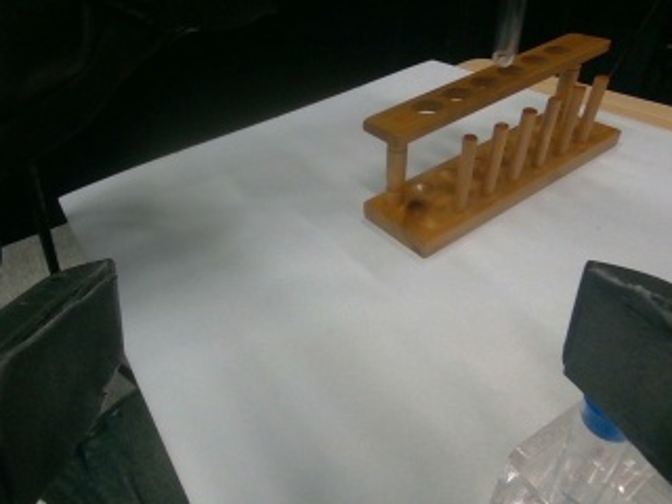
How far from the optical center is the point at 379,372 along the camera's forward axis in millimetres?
262

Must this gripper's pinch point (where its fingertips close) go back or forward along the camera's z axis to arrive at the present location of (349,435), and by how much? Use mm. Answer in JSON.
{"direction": "forward", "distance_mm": 121}

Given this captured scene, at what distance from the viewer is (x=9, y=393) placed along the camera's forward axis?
53mm

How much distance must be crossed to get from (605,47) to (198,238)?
1.220ft

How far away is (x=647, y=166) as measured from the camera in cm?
40.6

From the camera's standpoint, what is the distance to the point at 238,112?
1276mm

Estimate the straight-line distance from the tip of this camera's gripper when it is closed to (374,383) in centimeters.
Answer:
16.1

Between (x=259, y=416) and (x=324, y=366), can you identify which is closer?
(x=259, y=416)

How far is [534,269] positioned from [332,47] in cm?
120.0

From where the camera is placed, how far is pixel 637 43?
1392mm

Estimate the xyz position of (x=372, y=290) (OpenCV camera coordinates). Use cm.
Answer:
(2.4, 2.6, 31.2)

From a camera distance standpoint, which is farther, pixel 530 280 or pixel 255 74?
pixel 255 74

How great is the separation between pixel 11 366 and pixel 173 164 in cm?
44.3

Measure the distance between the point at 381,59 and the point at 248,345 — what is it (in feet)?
4.477

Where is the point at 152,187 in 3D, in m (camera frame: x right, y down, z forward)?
(-0.179, -0.063, 0.431)

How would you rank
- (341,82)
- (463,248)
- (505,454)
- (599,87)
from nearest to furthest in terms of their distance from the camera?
1. (505,454)
2. (463,248)
3. (599,87)
4. (341,82)

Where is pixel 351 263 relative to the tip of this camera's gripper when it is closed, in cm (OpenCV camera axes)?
(1.2, 0.2, 22.1)

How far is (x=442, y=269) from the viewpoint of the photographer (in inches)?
12.76

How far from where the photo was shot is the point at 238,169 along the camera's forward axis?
1.468ft

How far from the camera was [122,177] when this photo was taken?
0.451 metres

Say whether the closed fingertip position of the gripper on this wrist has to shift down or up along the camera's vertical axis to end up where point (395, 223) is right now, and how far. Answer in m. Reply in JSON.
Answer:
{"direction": "up", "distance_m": 0.027}

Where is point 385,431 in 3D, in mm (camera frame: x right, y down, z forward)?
(25, 91, 235)

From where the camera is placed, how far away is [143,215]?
396mm

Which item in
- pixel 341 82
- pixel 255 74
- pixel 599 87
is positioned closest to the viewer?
pixel 599 87

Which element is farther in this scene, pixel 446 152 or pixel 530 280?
pixel 446 152

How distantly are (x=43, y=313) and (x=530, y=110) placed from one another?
344mm

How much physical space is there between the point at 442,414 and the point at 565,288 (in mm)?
127
